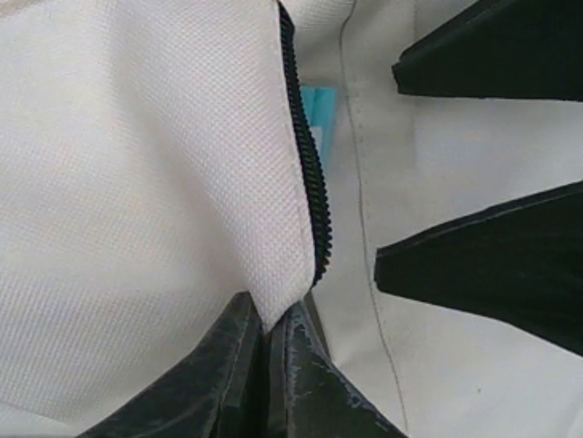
The z-distance from the camera to point 77,208 is 15.9 centimeters.
The estimated depth of point 42,250 from the camera is 15.8 centimeters.
The camera is separated from point 350,304 by 22.0 centimeters.
Seen from the camera, point 577,2 lies at a depth of 14.9 centimeters.
Point 264,323 appears at a camera distance of 12.9 centimeters.
Looking through the camera, point 47,274 is about 15.8 centimeters away.
